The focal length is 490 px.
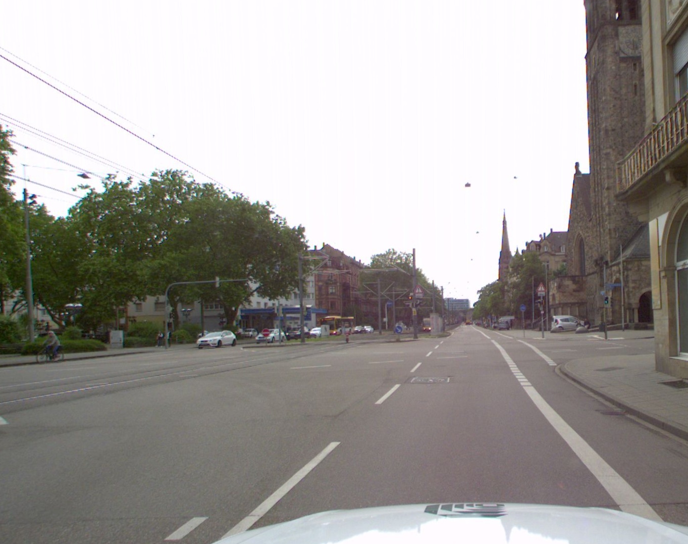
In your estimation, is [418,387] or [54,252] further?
[54,252]

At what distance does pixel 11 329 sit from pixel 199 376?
36.7 metres

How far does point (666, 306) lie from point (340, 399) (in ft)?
25.7

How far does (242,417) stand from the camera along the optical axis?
8.67 metres

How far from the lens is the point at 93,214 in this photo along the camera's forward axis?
2919 inches

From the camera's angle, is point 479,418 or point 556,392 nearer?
point 479,418

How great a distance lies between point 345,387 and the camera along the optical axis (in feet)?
39.8

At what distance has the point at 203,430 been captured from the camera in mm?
7894

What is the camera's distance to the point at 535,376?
12.8 metres

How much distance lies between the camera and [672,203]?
991cm

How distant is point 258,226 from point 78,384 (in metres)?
48.9

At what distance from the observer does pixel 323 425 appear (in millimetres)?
7713

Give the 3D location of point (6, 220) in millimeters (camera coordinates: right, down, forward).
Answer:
(-20976, -2984, 38314)

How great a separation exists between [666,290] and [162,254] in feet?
211

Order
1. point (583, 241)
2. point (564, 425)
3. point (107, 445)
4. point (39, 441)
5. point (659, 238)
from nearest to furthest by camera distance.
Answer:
point (564, 425)
point (107, 445)
point (39, 441)
point (659, 238)
point (583, 241)

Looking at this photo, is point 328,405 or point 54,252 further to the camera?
point 54,252

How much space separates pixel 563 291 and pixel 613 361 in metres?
47.8

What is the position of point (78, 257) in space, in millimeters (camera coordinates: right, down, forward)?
(-33656, -1354, 75832)

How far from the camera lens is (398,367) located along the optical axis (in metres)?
16.5

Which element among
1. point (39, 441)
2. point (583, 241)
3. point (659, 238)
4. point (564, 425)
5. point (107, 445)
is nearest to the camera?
point (564, 425)

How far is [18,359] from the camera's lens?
38524 mm

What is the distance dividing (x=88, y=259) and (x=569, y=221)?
6325 cm

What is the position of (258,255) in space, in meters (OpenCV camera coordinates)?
(-11.46, -2.10, 77.79)
